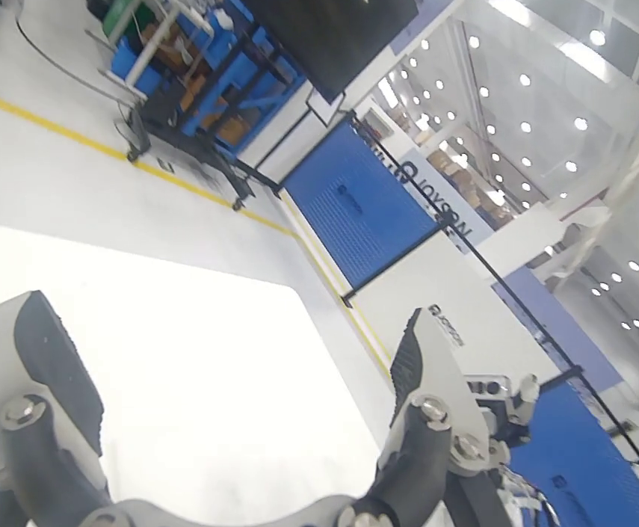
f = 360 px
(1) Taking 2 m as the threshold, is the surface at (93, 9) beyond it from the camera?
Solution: yes
